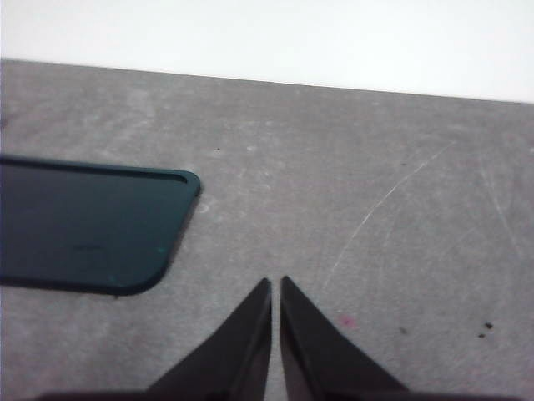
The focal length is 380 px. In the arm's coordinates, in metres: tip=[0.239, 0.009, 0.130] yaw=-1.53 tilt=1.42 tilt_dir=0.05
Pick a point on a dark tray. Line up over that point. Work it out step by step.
Dark tray: at (84, 225)
Going straight down, the gripper lands: below the picture
Error right in the picture ~ -0.159 m
Error up in the picture ~ 0.171 m
Picture right, in the arm's axes = (cos(yaw), sin(yaw)) = (cos(-1.53), sin(-1.53)) = (0.041, -0.999)
Picture up, in the arm's axes = (-sin(yaw), cos(yaw)) = (0.999, 0.041)
Move = error right * picture right + error up * picture up = -0.159 * (0.041, -0.999) + 0.171 * (0.999, 0.041) = (0.164, 0.166) m
Goal = tip + move = (0.239, 0.009) + (0.164, 0.166) = (0.403, 0.175) m
Distance to move = sqrt(0.164**2 + 0.166**2) = 0.233 m
Lined up before moving (within 0.02 m)? 0.233 >= 0.02, so no
